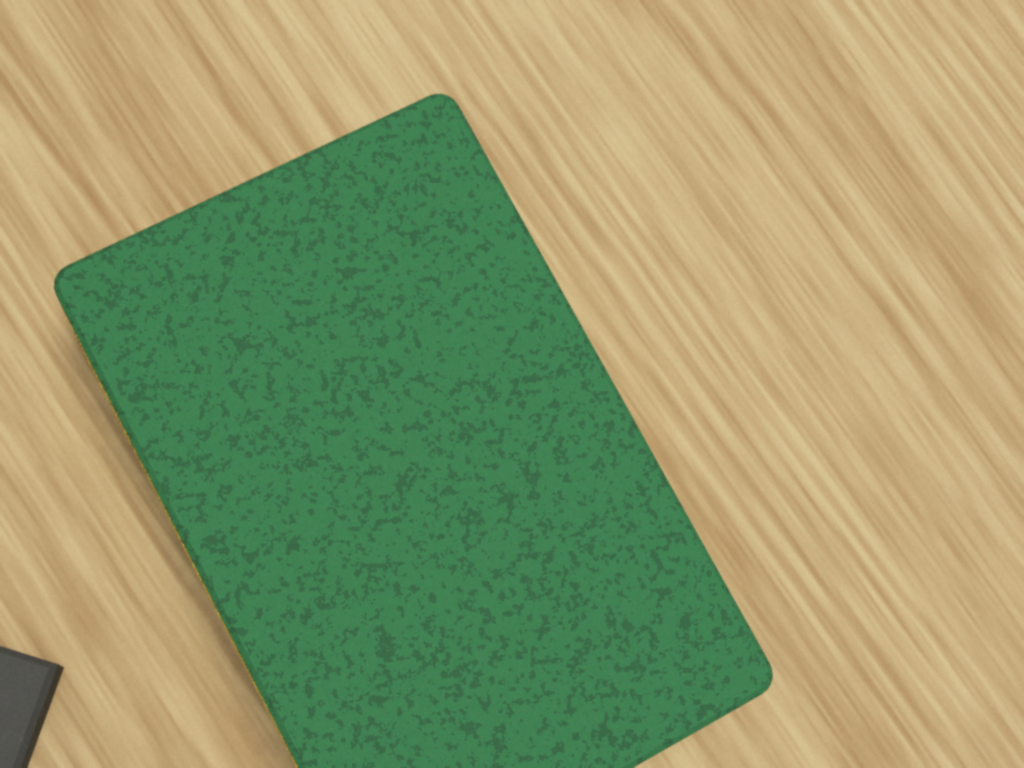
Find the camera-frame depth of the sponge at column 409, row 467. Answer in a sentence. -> The sponge at column 409, row 467 lies at roughly 29.3 centimetres from the camera.
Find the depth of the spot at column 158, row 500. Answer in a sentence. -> The spot at column 158, row 500 lies at roughly 32.8 centimetres from the camera.
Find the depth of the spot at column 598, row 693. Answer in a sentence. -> The spot at column 598, row 693 lies at roughly 28.9 centimetres from the camera.
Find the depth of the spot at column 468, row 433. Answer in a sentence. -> The spot at column 468, row 433 lies at roughly 29.6 centimetres from the camera.
